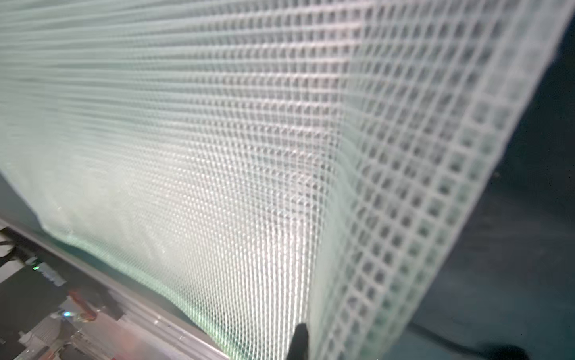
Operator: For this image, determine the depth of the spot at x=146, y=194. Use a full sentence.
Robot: From the lens, the spot at x=146, y=194 is about 5.1in away.
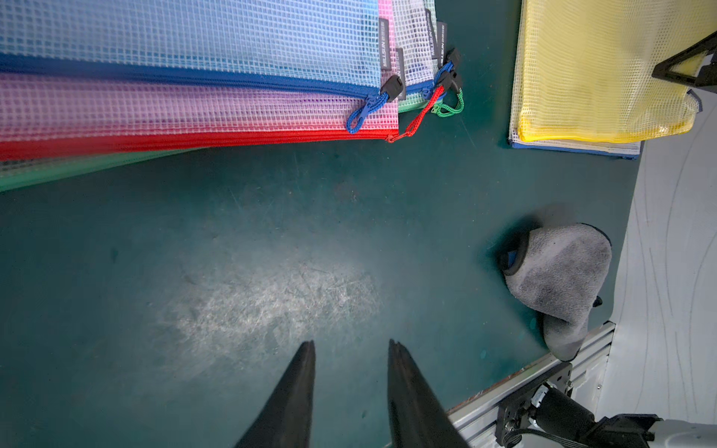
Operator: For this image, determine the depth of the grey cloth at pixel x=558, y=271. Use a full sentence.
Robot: From the lens, the grey cloth at pixel x=558, y=271 is about 12.2in away.
